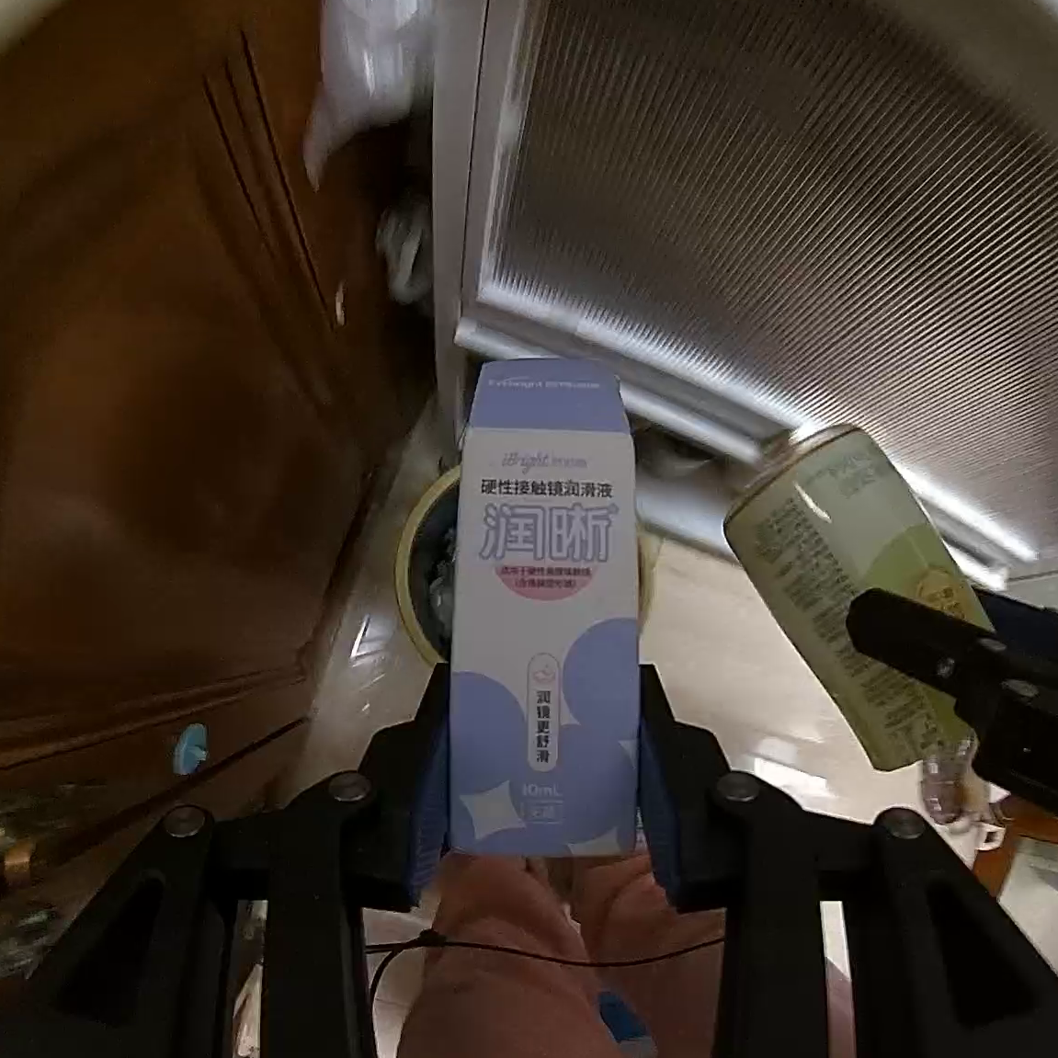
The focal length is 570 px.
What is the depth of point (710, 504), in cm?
70.8
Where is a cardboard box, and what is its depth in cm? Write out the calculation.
Position in the image: (544, 644)
Edge pixels: (455, 607), (637, 607)
Span in pixels = 637 − 455 = 182 px
True span ≈ 3.4 cm
Distance from the camera = focal length × true span ÷ span in pixels = 570 × 3.4 ÷ 182 = 10.6 cm
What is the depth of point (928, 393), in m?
0.27
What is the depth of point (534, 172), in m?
0.22
